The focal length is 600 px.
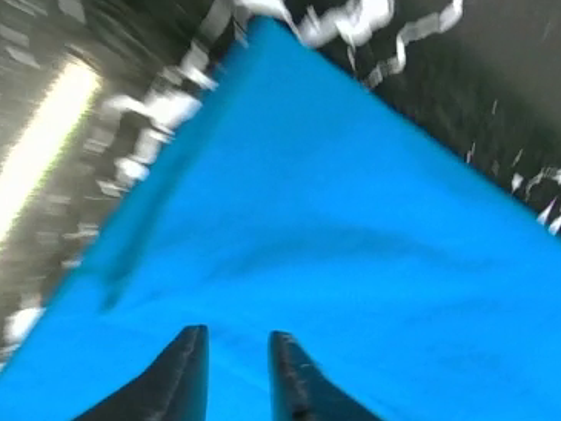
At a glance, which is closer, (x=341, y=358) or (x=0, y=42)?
(x=0, y=42)

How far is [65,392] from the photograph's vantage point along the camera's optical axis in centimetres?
22.9

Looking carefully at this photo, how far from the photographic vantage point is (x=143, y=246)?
21.8 cm

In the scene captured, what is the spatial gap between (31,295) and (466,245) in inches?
6.54

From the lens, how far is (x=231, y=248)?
22.2cm

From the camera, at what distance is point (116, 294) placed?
220mm

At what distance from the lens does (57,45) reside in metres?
0.198

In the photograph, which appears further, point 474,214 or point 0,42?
point 474,214

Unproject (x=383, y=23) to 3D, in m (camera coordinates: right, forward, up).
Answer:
(0.034, 0.211, 0.063)

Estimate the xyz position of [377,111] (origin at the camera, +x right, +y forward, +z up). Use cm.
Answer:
(3.4, 21.8, 3.5)

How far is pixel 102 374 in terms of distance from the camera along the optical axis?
0.230m

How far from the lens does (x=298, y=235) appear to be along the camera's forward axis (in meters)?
0.224

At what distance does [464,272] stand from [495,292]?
0.016 m

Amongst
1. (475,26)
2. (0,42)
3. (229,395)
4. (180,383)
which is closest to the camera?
(180,383)

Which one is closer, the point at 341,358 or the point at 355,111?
the point at 355,111

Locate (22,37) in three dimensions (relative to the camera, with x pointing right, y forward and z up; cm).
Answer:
(-8.4, 19.6, 5.6)

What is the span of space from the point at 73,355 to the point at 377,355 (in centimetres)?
12.2

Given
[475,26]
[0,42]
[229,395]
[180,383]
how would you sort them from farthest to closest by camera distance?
[229,395] → [475,26] → [0,42] → [180,383]

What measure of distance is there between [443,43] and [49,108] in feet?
0.448

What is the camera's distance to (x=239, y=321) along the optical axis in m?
0.231

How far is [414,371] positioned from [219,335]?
3.25 inches

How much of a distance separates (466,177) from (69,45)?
0.147 meters

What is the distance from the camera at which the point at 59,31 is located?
0.646 ft
